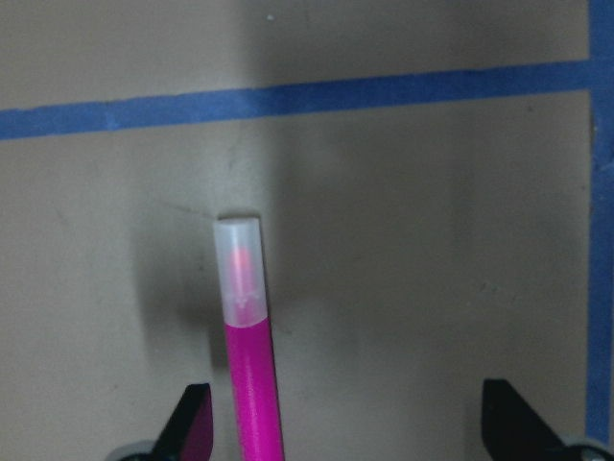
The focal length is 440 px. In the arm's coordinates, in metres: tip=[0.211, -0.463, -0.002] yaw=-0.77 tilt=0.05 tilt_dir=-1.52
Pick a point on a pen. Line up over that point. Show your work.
Pen: pixel (237, 235)
Spot straight below the gripper: (341, 377)
Offset right in the picture: about -0.036 m
Offset up in the picture: about 0.057 m
Picture right, in the arm's axes = (cos(yaw), sin(yaw)) = (cos(-0.77), sin(-0.77)) = (0.718, -0.696)
Picture up, in the arm's axes = (-sin(yaw), cos(yaw)) = (0.696, 0.718)
Move = offset right * picture right + offset up * picture up = -0.036 * (0.718, -0.696) + 0.057 * (0.696, 0.718) = (0.014, 0.066) m
Goal = tip + move = (0.211, -0.463) + (0.014, 0.066) = (0.225, -0.397) m
Length of the move = sqrt(0.014^2 + 0.066^2) = 0.067 m
Lined up before moving (within 0.02 m)? 0.067 >= 0.02, so no
